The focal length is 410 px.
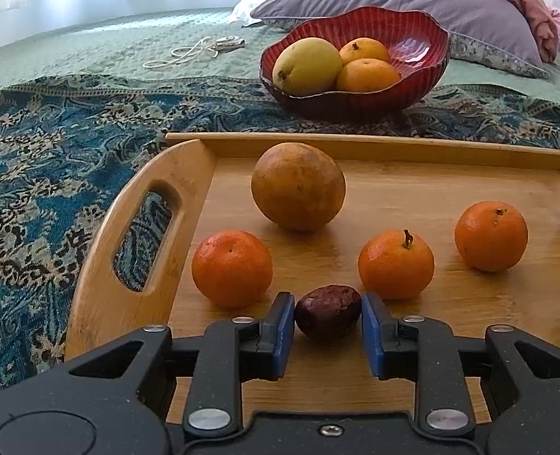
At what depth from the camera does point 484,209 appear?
19.1 centimetres

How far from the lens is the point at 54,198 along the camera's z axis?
27.1cm

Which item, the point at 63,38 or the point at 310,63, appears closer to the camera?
the point at 310,63

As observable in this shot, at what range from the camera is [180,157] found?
10.38 inches

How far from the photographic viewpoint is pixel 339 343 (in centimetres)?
16.7

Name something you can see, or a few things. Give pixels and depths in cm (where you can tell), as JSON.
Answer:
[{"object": "large russet-skinned round fruit", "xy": [298, 186], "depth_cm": 20.6}, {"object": "dried red date", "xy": [328, 318], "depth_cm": 15.2}, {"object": "wooden tray", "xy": [154, 252]}, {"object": "yellow mango-like fruit", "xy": [309, 66], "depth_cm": 38.3}, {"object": "red ribbed bowl", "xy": [420, 39], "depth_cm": 42.1}, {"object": "stemmed mandarin", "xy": [396, 262], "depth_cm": 17.4}]

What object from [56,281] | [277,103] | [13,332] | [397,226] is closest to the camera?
[13,332]

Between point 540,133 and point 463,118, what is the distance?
9.4 cm

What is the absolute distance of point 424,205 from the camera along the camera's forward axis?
0.833 feet

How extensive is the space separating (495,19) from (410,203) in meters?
0.711

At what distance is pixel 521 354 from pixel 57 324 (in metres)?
0.196

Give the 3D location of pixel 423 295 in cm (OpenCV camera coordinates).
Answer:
(7.0, 3.4, 19.0)

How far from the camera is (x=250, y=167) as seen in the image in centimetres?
29.3

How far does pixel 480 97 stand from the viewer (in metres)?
0.492

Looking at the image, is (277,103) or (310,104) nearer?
(310,104)

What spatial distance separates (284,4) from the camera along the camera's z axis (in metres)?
0.849

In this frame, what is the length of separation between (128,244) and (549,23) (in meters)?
1.021

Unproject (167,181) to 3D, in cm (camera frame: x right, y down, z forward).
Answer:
(-6.9, -2.7, 23.8)
